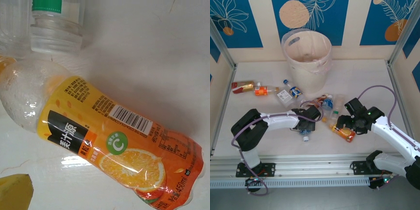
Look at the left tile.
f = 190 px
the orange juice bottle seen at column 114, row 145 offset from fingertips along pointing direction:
4.5 cm.
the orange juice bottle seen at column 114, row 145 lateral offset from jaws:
Left by 0.8 cm.
